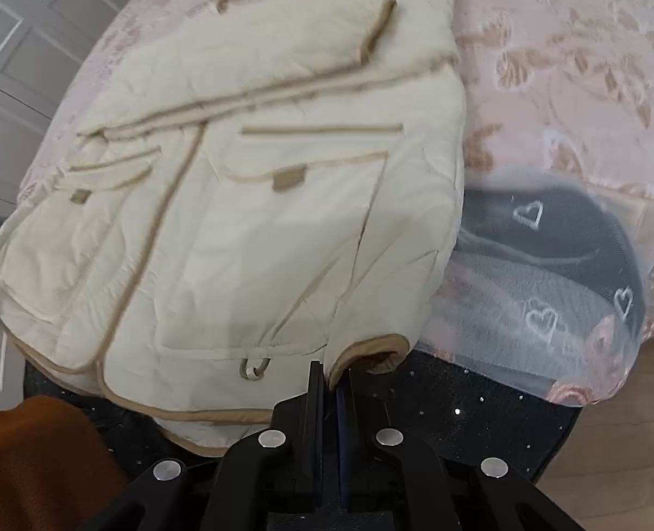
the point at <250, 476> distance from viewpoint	61 millimeters
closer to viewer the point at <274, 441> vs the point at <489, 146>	The point at <274, 441>
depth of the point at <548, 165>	224 millimeters
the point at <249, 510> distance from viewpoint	52 millimeters
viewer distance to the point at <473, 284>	222 millimeters
